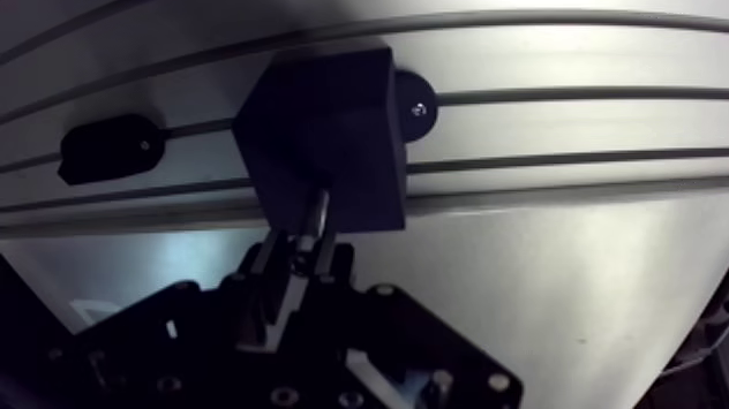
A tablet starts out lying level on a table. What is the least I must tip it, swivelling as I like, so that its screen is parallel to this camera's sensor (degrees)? around 39°
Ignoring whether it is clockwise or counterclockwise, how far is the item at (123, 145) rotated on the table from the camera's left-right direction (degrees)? around 8°
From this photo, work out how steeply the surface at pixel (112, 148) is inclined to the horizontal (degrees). around 22°
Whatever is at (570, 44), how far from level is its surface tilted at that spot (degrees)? around 0°
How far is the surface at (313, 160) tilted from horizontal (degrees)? around 4°
